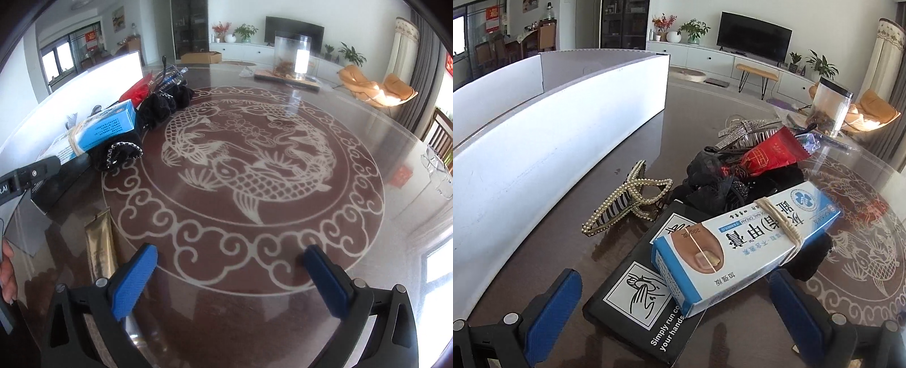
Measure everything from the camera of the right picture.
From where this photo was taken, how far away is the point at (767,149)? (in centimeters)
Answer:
19.9 centimeters
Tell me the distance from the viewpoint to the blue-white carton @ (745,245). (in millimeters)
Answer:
118 millimeters
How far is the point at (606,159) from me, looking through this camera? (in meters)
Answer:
0.245 meters
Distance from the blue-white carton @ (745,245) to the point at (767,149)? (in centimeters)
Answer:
11.5 centimeters
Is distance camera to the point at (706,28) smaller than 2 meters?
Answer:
no
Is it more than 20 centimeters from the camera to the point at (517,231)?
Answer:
no
